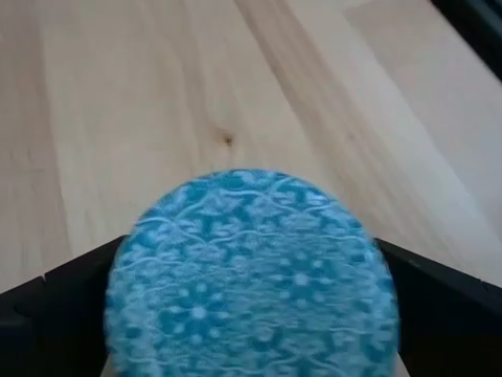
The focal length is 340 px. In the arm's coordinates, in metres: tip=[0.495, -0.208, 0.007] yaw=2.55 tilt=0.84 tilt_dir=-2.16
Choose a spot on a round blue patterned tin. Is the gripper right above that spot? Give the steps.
Round blue patterned tin: pixel (251, 274)
Where the gripper would land: (247, 251)
Offset right in the image ≈ -0.002 m
Offset up in the image ≈ -0.016 m
Image right, in the arm's axes = (cos(yaw), sin(yaw)) = (cos(2.55), sin(2.55)) = (-0.830, 0.558)
Image up, in the arm's axes = (-sin(yaw), cos(yaw)) = (-0.558, -0.830)
Move = offset right × image right + offset up × image up = -0.002 × (-0.830, 0.558) + (-0.016) × (-0.558, -0.830) = (0.011, 0.012) m
New position = tip + move = (0.495, -0.208) + (0.011, 0.012) = (0.506, -0.196) m
Distance to move = √(0.011² + 0.012²) = 0.016 m
Lined up (within 0.02 m)? 0.016 < 0.02, so yes
